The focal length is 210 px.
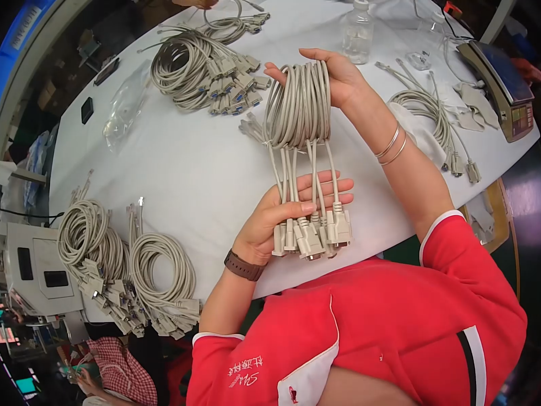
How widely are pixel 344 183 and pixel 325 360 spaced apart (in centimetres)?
20.3

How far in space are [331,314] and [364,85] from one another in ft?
0.907

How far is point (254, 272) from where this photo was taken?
289 mm

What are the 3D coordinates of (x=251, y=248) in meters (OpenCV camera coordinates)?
(-0.027, 0.063, 0.286)

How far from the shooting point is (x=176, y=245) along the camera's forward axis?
1.231ft

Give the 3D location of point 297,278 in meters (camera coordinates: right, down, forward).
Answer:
(0.048, 0.135, 0.355)

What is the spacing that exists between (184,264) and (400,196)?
1.320 feet

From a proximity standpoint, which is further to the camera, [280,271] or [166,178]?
[166,178]

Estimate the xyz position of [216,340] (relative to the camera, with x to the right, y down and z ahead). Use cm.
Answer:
(-8.2, 20.8, 25.8)

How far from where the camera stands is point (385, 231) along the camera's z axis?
1.137 ft

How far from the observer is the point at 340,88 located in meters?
0.228

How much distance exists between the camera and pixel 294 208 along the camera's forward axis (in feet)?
0.820

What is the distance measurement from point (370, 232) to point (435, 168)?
170 millimetres

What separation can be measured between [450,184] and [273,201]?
1.224 ft

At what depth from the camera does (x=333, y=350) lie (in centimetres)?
14.2

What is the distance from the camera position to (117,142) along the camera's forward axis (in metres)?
0.493

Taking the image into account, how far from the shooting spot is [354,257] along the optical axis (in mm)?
347

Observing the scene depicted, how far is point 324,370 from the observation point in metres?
0.130

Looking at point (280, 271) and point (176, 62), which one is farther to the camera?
point (176, 62)

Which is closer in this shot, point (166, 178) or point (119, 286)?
point (119, 286)

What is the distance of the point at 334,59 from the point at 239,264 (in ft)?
1.040
